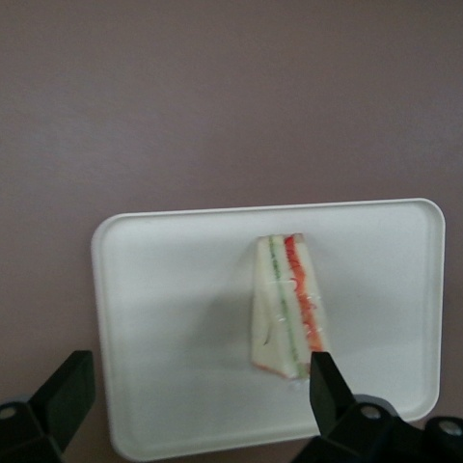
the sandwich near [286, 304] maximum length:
13.7 centimeters
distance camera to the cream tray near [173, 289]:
38.4 centimeters
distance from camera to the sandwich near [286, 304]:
35.2 centimeters
